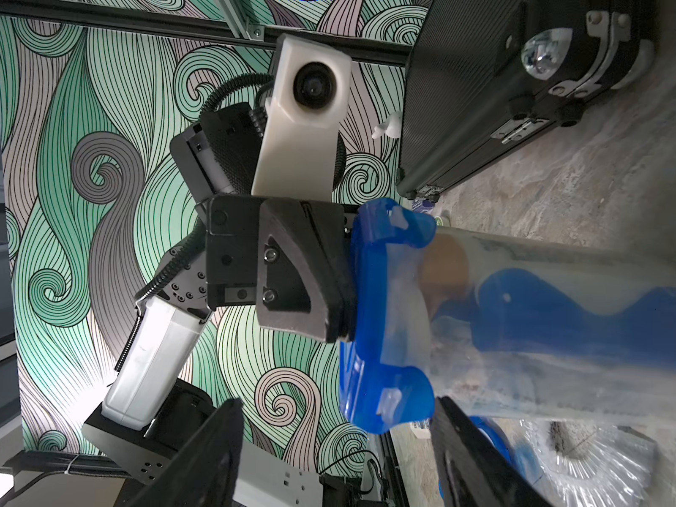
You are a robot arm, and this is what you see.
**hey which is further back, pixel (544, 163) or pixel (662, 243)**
Pixel (544, 163) is farther.

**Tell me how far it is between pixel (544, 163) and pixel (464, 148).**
approx 6.1 cm

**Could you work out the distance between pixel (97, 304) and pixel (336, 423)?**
Close to 67.8 cm.

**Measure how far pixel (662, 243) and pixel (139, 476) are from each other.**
roughly 50.3 cm

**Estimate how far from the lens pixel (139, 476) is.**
That's 33.2 cm.

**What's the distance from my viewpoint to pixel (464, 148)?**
Around 25.4 cm.

